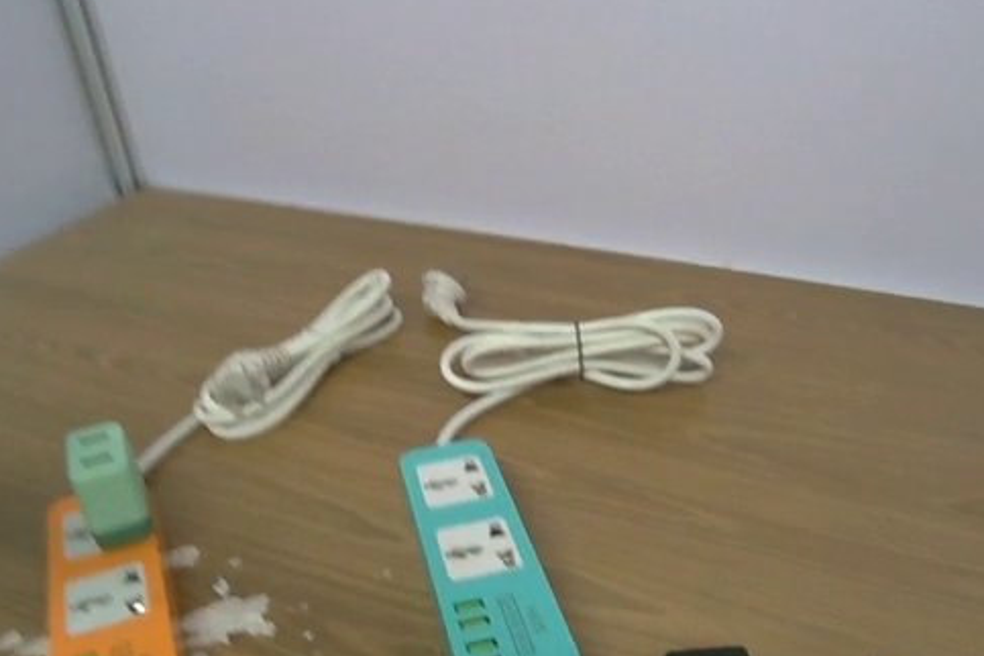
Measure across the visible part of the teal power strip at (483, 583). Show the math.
True size ≈ 4.8 cm
Opposite edges: (436, 595), (543, 569)
Size in the image = sqrt((543 - 436)^2 + (595 - 569)^2) = 110 px
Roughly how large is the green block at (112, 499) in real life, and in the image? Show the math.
True size ≈ 5.7 cm
Opposite edges: (89, 427), (127, 543)
Size in the image = sqrt((127 - 89)^2 + (543 - 427)^2) = 122 px
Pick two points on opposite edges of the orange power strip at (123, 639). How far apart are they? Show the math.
True size ≈ 5.0 cm
Opposite edges: (51, 655), (174, 629)
Size in the image = sqrt((174 - 51)^2 + (655 - 629)^2) = 126 px
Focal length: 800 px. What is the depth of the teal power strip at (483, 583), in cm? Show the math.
Distance from the camera = focal length * true size / size in the image = 800 * 4.8 / 110 = 34.9 cm
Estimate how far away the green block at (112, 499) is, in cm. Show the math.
Distance from the camera = focal length * true size / size in the image = 800 * 5.7 / 122 = 37.4 cm
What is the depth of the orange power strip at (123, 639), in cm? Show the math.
Distance from the camera = focal length * true size / size in the image = 800 * 5.0 / 126 = 31.7 cm
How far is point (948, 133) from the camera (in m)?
0.546
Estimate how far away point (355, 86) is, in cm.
70.9
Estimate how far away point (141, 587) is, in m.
0.354
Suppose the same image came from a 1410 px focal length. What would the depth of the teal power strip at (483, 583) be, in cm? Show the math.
Distance from the camera = focal length * true size / size in the image = 1410 * 4.8 / 110 = 61.5 cm
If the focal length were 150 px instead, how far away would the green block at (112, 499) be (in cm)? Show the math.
Distance from the camera = focal length * true size / size in the image = 150 * 5.7 / 122 = 7.0 cm
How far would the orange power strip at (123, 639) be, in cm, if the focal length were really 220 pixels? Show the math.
Distance from the camera = focal length * true size / size in the image = 220 * 5.0 / 126 = 8.7 cm
